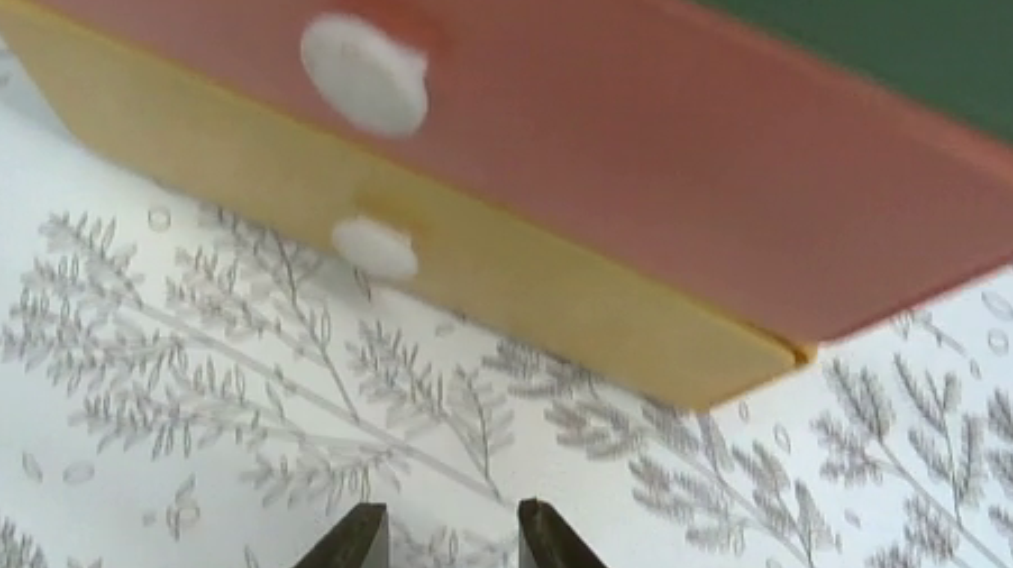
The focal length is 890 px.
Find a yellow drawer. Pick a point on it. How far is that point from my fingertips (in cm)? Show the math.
Where the fingertips would meet: at (450, 523), depth ≈ 14.9 cm
Yellow drawer: at (160, 120), depth ≈ 19.6 cm
Ahead = object depth - fingertip depth = 19.6 - 14.9 = 4.7 cm
Right of the fingertips ≈ -6.5 cm
Down from the fingertips ≈ -8.4 cm
Distance = √(ahead² + right² + down²) = √(4.7² + (-6.5)² + (-8.4)²) = 11.6 cm
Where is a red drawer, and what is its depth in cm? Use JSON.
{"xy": [600, 106], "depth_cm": 13.2}
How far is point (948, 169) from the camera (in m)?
0.118
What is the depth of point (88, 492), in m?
0.229
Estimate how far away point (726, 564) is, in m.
0.240
